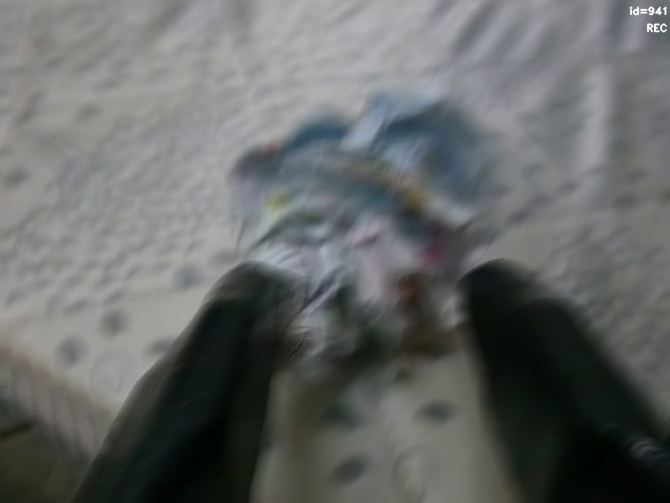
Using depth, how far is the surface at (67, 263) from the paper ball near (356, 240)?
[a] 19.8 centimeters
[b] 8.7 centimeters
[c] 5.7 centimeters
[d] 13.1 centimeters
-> b
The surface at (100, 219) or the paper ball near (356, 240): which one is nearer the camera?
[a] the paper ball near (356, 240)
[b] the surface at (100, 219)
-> a
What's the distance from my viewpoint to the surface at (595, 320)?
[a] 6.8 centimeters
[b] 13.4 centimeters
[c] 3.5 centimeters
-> b
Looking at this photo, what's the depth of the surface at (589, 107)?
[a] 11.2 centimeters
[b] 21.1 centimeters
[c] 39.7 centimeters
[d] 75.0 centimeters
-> b
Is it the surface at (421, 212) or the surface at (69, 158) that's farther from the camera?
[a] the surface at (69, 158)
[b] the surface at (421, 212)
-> a
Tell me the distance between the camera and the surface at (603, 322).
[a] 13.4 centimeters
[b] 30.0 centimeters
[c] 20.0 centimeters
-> a
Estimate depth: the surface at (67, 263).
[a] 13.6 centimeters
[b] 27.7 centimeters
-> a
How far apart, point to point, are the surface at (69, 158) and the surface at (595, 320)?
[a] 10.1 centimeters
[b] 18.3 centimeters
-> b
